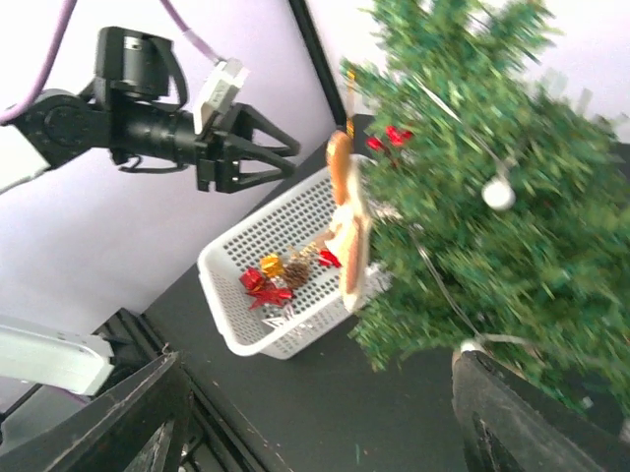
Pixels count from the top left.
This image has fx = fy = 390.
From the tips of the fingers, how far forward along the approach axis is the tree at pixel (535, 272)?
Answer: Approx. 109 mm.
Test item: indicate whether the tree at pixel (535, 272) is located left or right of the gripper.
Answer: Confirmed: right.
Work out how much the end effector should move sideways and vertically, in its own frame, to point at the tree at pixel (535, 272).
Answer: It's 117 mm right and 37 mm down in the gripper's frame.
